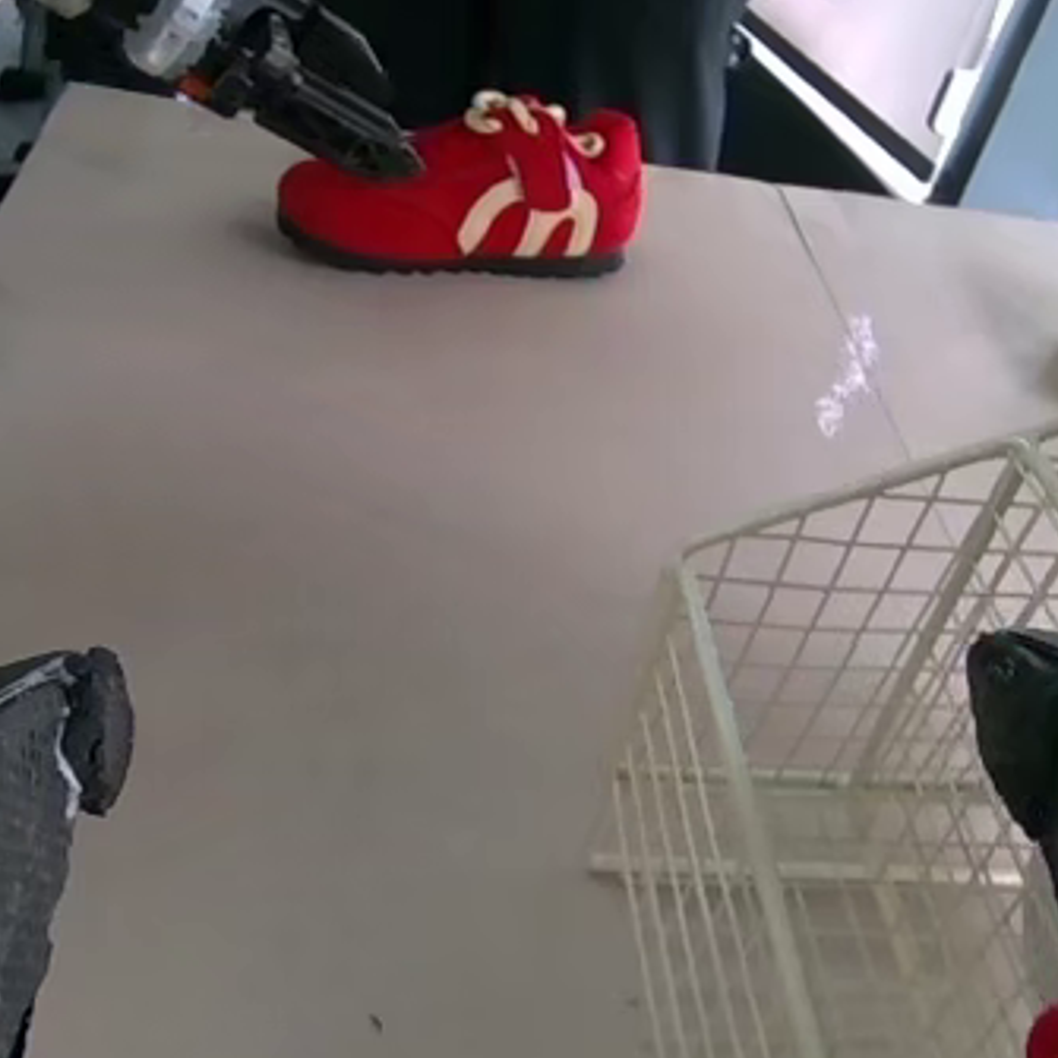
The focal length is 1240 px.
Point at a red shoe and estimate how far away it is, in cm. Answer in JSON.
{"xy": [519, 194], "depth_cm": 52.4}
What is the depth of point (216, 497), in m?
0.410
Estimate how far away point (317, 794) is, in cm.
32.6
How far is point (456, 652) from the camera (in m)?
0.369
